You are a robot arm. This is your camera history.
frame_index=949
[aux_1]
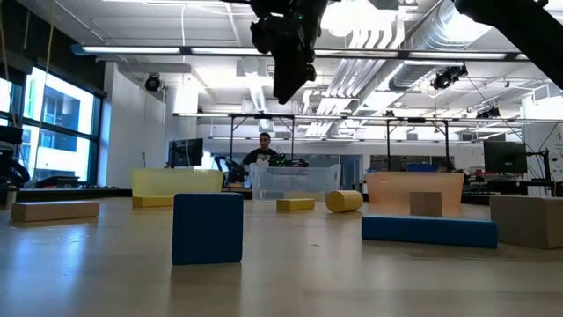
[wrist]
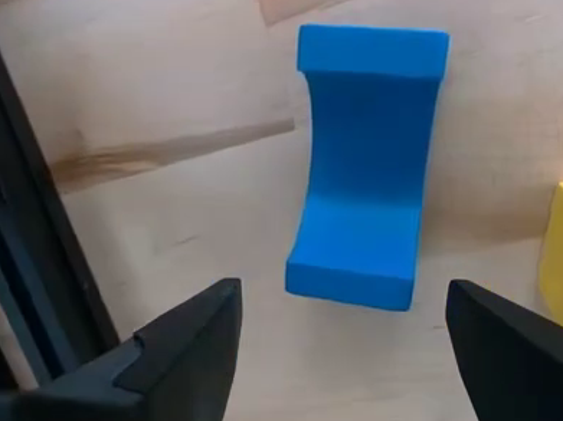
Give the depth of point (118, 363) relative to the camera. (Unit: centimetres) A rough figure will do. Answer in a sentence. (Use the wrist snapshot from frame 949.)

Point (118, 363) appears at a camera distance of 7 cm.

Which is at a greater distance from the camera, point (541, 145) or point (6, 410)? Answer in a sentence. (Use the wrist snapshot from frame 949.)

Given point (541, 145) and point (6, 410), the farther one from the lens is point (541, 145).

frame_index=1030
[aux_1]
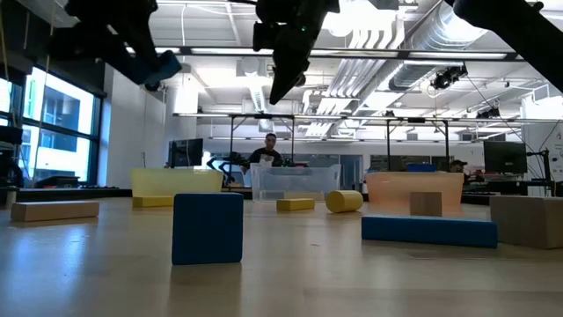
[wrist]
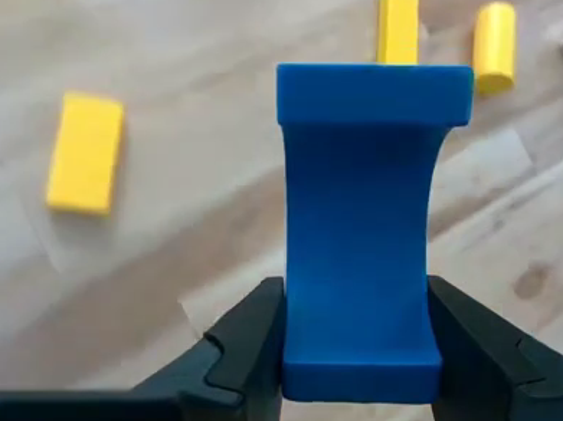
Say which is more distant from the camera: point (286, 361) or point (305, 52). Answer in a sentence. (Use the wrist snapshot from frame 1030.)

Ranking point (286, 361) and point (305, 52) by depth, the farther comes out as point (305, 52).

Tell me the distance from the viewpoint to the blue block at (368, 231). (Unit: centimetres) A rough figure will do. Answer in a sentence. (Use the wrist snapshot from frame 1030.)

The picture puts the blue block at (368, 231) at a depth of 9 cm.

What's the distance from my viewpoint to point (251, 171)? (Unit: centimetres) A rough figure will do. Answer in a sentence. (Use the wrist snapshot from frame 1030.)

Point (251, 171) is at a depth of 29 cm.

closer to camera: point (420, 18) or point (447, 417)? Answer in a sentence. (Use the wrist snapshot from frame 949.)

Of point (420, 18) and point (447, 417), the camera is closer to point (420, 18).

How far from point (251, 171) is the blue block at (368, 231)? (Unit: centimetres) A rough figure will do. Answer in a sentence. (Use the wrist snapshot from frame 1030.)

The straight-line distance between the blue block at (368, 231) and point (251, 171) is 20 cm.

